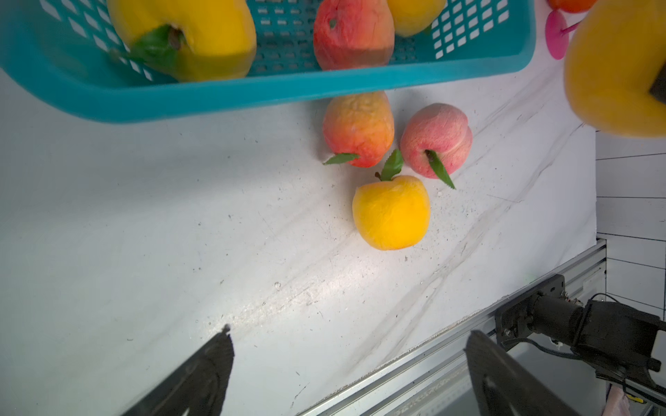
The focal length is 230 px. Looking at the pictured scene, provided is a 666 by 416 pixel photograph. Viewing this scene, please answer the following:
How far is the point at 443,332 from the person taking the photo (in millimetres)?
335

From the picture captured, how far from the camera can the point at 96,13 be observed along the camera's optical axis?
0.426 feet

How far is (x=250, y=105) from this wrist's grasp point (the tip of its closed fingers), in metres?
0.114

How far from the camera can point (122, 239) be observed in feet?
0.594

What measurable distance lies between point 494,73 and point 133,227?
1.038 ft

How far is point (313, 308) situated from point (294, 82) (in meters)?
0.205

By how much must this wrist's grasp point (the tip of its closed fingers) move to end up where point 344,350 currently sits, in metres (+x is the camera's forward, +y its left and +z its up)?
(0.174, -0.003, -0.102)

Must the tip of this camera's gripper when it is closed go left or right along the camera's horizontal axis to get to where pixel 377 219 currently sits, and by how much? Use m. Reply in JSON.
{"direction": "right", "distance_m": 0.031}

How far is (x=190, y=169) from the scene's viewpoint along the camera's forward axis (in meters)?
0.197

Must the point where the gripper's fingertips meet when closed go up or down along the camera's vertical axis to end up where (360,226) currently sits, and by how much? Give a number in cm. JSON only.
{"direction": "up", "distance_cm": 3.5}

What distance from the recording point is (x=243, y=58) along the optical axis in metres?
0.160

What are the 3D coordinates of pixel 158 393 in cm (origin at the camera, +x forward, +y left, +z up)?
(6.5, 5.2, -4.9)

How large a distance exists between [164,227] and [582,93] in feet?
0.945

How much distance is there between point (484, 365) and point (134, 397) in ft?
0.859

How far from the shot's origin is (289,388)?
0.244 metres

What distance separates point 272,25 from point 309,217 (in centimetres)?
17.2

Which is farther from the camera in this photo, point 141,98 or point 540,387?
point 141,98

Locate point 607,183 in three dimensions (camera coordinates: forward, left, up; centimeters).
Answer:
(51.9, -59.2, 5.2)

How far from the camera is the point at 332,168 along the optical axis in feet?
0.820

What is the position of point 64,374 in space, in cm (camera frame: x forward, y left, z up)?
(17.2, 20.5, -11.5)

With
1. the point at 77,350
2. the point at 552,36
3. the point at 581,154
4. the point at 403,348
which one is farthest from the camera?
the point at 581,154

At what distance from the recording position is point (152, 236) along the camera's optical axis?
0.619 ft

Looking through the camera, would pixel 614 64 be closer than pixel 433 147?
Yes

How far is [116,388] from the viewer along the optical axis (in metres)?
0.185

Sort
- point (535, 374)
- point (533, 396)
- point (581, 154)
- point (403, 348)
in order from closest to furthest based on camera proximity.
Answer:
1. point (533, 396)
2. point (403, 348)
3. point (535, 374)
4. point (581, 154)

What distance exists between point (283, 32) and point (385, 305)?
29.7cm

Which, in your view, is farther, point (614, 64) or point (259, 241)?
point (259, 241)
